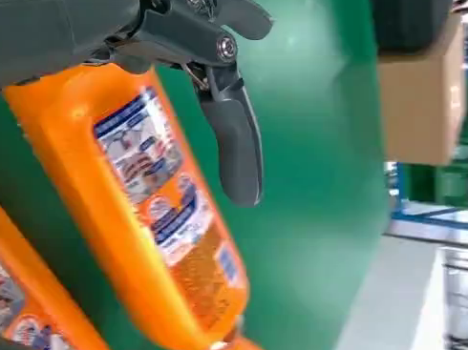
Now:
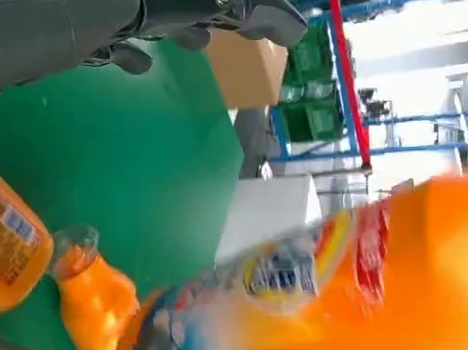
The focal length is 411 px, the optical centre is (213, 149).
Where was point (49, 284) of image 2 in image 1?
hidden
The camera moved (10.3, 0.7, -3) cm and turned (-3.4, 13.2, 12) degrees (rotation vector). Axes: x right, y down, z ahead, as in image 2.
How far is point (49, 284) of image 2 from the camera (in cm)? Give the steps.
In image 1: hidden, so can't triangulate
Estimated depth ≈ 40.0 cm
